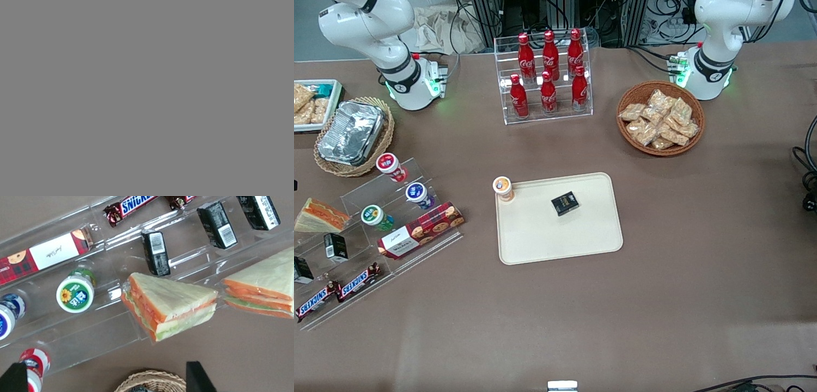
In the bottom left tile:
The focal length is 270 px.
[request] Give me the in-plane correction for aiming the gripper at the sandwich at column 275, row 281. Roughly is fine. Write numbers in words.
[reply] Right by twenty centimetres; up by one centimetre
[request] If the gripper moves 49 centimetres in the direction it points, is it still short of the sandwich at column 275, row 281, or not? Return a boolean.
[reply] False
